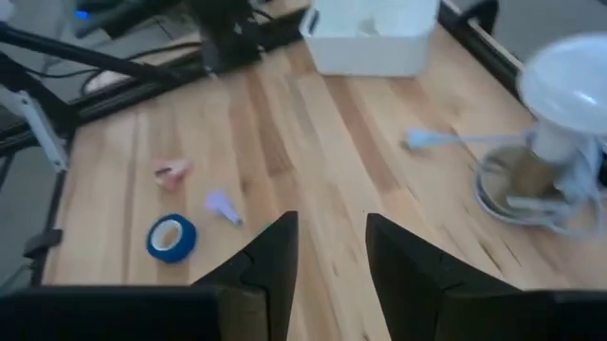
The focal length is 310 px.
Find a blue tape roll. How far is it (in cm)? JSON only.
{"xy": [174, 226], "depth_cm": 41.9}
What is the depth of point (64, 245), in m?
0.475
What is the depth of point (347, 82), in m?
0.513
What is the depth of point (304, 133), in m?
0.479
